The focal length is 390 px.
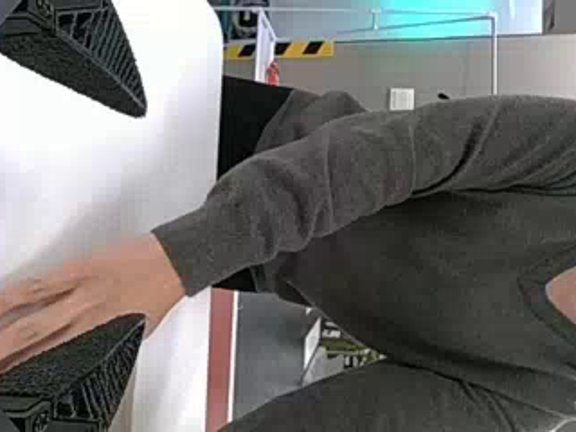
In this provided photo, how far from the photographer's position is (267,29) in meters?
1.950

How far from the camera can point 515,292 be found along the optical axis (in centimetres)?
44.9

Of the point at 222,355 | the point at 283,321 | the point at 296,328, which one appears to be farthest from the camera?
the point at 296,328

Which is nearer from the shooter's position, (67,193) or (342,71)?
(67,193)

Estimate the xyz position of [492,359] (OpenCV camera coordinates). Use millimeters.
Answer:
(244, 171, 455)

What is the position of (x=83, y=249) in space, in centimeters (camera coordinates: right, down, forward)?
(-16.1, 2.6, 31.1)

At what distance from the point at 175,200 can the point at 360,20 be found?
2068mm

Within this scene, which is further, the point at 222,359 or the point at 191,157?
the point at 222,359

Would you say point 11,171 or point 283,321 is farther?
point 283,321

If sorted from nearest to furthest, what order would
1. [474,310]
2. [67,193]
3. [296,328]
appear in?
[67,193] < [474,310] < [296,328]

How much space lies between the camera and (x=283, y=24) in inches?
87.87

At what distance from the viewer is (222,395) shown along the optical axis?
288.5 cm

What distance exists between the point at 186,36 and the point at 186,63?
31mm

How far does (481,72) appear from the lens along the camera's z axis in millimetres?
1974

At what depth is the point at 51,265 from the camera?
28.2 centimetres

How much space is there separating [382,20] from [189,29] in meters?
1.886

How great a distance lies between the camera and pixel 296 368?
564.7cm

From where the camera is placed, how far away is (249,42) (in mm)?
2247

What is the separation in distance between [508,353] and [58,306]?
46.6 cm

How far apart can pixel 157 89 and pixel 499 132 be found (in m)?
0.363

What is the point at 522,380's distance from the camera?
1.469 feet

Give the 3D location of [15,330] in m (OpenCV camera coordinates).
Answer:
(-0.174, 0.073, 0.253)

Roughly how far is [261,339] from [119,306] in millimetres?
3742
